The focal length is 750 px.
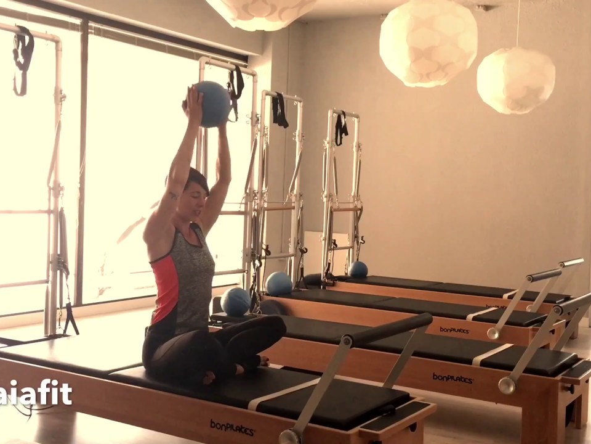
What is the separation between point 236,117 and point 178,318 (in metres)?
1.99

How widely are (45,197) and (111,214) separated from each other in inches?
28.4

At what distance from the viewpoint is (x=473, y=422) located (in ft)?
12.0

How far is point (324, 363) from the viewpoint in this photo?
12.3ft

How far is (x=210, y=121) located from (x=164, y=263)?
0.59 m

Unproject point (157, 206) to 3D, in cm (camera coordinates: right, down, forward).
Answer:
(-51, -6, 274)

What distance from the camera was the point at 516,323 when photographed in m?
4.45

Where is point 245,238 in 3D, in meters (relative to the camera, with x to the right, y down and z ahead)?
(-0.34, 0.11, 5.11)

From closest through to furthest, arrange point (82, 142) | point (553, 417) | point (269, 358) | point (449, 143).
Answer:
point (553, 417), point (269, 358), point (82, 142), point (449, 143)

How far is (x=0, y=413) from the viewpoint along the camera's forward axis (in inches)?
133

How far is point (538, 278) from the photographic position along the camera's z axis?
13.4 feet

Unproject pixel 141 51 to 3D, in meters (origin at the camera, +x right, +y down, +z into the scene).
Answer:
(-1.37, -1.52, 6.66)

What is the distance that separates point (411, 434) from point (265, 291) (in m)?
2.90

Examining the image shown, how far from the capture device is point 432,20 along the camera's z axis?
3205 millimetres

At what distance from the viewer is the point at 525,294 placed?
5702mm

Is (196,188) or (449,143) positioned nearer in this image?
(196,188)

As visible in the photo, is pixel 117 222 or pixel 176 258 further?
pixel 117 222

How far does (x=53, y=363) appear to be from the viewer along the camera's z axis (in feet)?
10.1

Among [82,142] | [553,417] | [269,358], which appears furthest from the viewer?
[82,142]

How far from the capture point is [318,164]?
8.14 m

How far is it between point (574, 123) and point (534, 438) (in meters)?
4.40

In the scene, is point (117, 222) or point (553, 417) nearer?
point (553, 417)

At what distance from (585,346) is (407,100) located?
312cm
